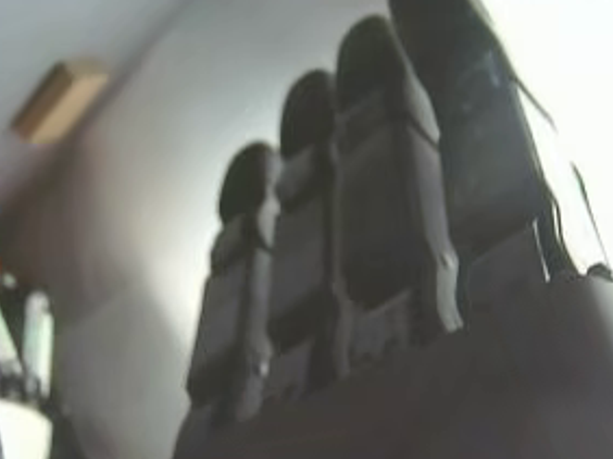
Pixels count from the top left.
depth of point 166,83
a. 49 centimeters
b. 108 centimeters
a
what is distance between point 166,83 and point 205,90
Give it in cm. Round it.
3 centimeters.
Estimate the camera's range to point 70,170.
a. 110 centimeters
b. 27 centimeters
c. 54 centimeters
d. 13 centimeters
c
